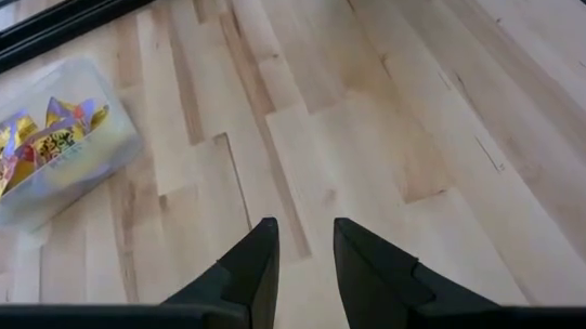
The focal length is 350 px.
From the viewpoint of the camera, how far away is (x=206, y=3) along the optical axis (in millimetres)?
477

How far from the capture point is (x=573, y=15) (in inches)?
13.22

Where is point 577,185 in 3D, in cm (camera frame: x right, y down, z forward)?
(21.3, 1.6, 27.1)

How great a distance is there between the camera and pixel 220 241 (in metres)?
0.316

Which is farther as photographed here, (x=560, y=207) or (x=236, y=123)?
(x=236, y=123)

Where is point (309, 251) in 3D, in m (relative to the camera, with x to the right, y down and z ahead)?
(0.013, 0.073, 0.295)

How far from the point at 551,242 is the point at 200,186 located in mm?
294

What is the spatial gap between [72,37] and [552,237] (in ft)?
2.073

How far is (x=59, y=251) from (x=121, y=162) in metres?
0.112

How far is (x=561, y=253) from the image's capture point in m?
0.254

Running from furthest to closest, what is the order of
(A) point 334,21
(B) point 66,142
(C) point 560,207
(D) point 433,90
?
1. (A) point 334,21
2. (B) point 66,142
3. (D) point 433,90
4. (C) point 560,207

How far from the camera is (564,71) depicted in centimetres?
31.4

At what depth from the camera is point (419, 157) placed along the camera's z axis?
0.309 metres

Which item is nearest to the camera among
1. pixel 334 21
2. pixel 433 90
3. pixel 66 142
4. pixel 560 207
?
pixel 560 207

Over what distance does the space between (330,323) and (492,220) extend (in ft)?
0.480

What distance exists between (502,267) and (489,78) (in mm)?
170

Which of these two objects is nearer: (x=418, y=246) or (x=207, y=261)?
(x=418, y=246)

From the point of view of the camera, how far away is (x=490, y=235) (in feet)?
0.884

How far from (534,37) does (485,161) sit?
139 mm

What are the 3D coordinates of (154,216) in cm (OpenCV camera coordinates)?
(-13.9, 5.3, 34.4)

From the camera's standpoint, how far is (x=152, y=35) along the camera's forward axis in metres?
0.474

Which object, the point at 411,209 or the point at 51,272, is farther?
the point at 51,272

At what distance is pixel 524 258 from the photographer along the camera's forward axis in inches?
10.14
